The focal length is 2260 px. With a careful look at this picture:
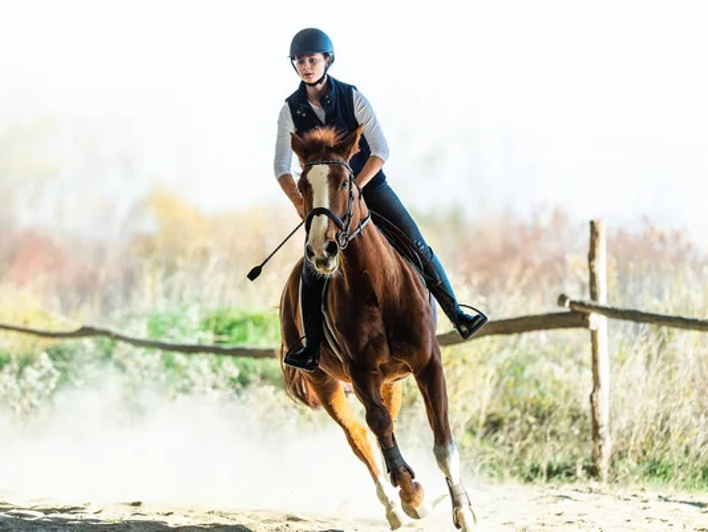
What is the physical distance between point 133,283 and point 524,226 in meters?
5.72

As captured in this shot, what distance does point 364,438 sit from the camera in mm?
13024

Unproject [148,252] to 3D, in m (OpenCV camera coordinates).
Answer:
(-3.13, -0.21, 34.39)

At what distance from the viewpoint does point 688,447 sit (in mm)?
16345

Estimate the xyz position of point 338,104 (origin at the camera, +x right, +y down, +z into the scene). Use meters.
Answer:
(-0.08, -0.82, 11.49)

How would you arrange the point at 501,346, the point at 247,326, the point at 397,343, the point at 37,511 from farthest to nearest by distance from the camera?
the point at 247,326
the point at 501,346
the point at 37,511
the point at 397,343

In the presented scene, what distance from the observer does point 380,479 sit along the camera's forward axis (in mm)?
12673

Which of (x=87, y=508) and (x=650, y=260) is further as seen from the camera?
(x=650, y=260)

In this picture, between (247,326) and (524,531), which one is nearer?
(524,531)

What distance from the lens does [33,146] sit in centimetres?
4062

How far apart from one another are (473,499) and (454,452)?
3.81 meters

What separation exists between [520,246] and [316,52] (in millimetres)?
19241

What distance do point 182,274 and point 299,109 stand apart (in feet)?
48.4

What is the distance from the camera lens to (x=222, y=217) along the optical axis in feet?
114

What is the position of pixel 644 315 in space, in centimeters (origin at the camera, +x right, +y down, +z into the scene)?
(194, 33, 1508)

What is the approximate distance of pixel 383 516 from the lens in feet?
47.3

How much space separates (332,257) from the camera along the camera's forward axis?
31.3ft

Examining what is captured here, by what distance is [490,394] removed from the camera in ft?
61.3

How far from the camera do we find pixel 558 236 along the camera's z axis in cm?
2958

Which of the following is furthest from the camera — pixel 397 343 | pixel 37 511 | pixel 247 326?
pixel 247 326

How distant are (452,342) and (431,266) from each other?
5380 mm

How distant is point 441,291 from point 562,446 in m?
5.73

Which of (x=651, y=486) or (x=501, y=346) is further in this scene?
(x=501, y=346)
